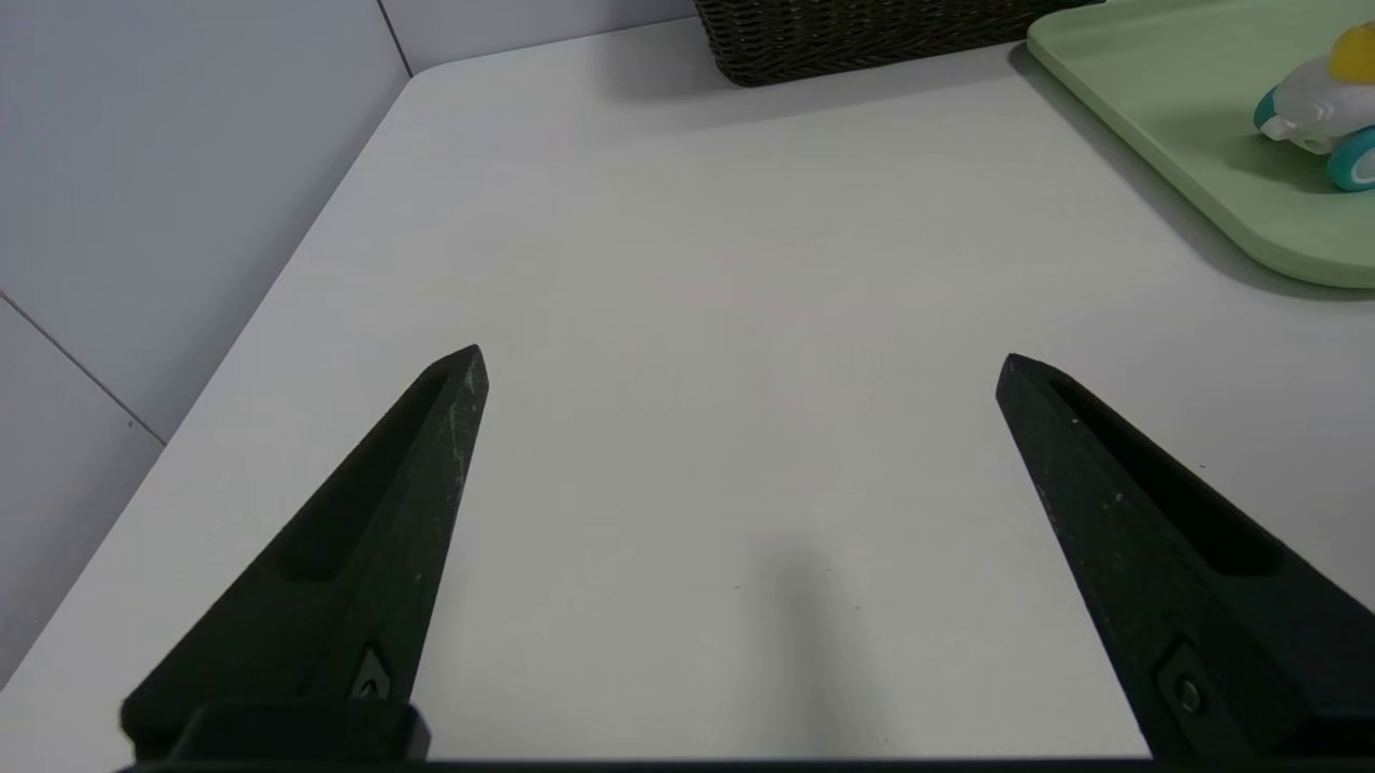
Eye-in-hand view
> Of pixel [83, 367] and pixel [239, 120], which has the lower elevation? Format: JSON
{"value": "pixel [83, 367]"}
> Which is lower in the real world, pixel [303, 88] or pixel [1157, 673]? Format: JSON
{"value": "pixel [303, 88]"}
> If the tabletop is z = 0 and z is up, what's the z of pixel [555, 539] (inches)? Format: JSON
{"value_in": 0.0}
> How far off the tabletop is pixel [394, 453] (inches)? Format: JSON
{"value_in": 4.6}
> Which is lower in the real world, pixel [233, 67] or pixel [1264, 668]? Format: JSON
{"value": "pixel [233, 67]"}
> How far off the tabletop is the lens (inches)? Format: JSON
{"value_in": 7.1}
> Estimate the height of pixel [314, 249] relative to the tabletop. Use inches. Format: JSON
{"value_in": 0.0}
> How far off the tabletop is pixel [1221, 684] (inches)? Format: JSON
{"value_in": 3.9}
